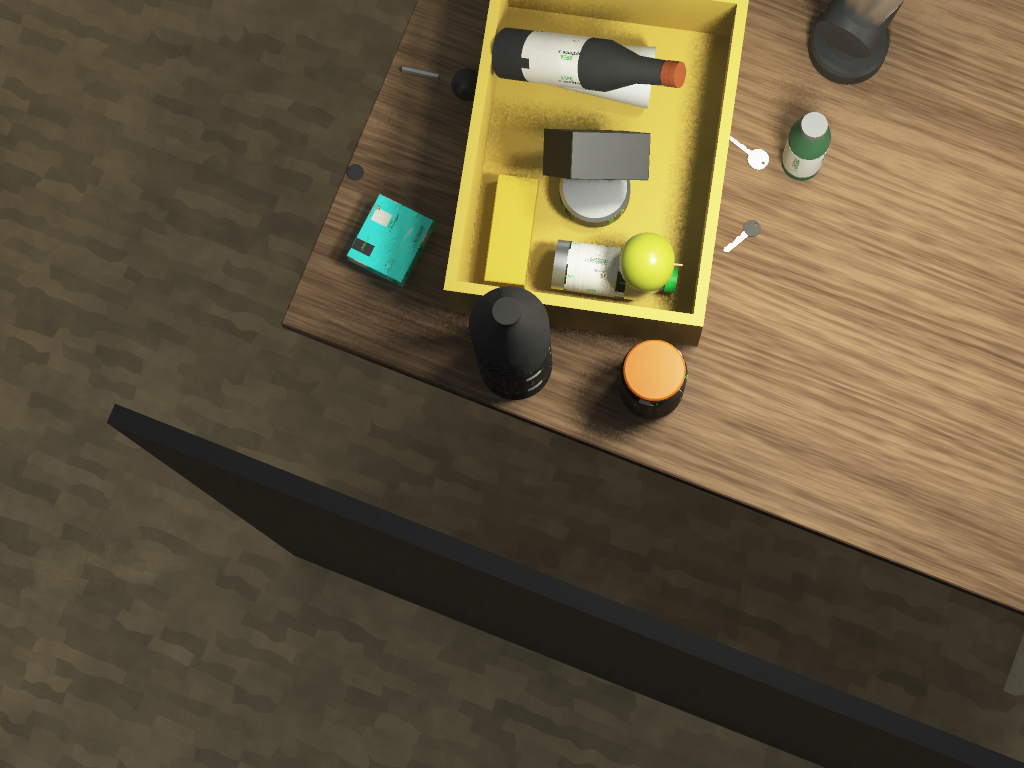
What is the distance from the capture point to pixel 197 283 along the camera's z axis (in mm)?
3510

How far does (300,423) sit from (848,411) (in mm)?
1149

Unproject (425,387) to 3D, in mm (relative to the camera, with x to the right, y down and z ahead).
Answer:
(-138, 6, 3469)

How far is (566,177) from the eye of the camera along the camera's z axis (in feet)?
8.203

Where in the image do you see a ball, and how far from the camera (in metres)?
[465,84], 2.627 metres

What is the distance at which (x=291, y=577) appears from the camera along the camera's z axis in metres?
3.424

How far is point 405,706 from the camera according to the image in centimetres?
338.4

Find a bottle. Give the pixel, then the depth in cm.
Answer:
(596, 271), 256.0 cm

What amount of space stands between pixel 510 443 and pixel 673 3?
1.043 m

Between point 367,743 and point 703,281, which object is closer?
point 703,281

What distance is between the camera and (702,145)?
2642 millimetres

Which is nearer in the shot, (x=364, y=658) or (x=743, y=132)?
(x=743, y=132)

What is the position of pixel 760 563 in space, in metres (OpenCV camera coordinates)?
(0.388, 0.280, 3.404)

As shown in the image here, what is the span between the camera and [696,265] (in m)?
2.617

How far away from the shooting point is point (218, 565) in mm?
3431

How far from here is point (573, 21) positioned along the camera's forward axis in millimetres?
2674

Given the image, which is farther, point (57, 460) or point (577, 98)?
point (57, 460)

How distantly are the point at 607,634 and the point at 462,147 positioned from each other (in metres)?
0.709

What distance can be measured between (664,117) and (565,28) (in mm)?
166
